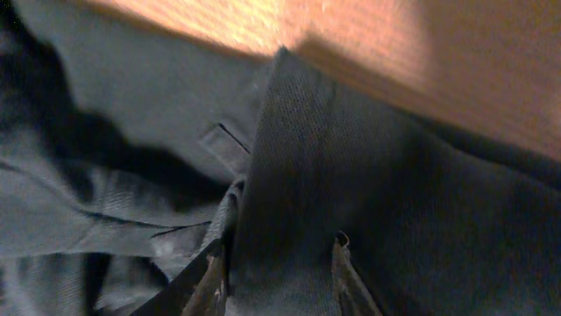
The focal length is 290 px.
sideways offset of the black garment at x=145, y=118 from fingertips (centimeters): 5.2 to the left
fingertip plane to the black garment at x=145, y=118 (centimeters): 3.5
